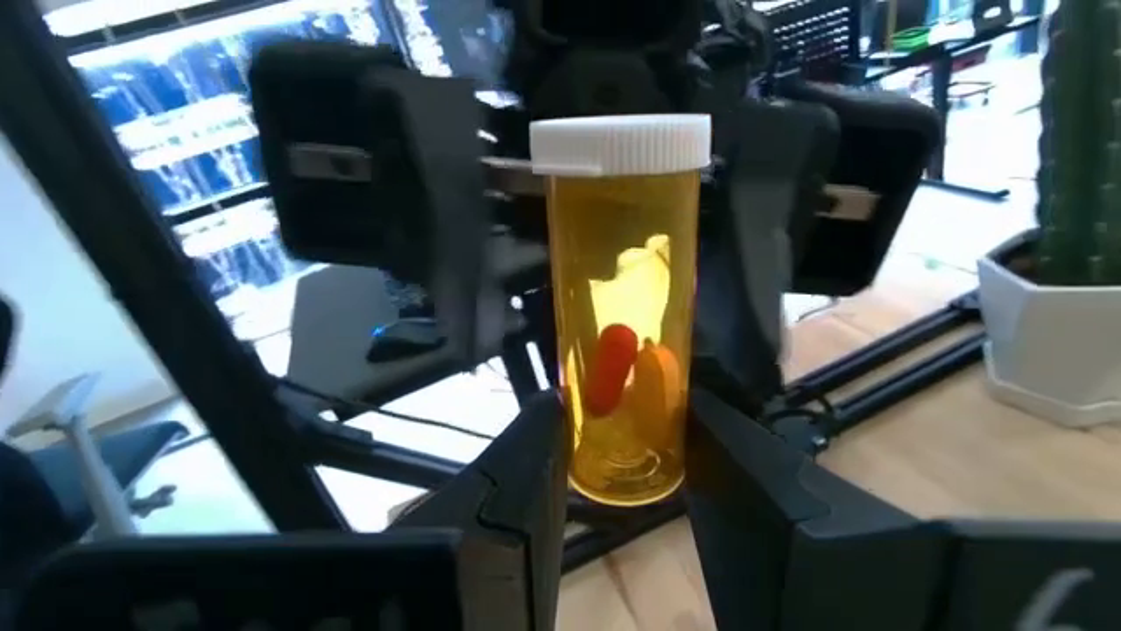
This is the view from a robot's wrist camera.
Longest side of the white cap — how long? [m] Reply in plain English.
Approximately 0.026 meters.
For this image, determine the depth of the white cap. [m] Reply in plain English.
It's about 0.078 meters away.
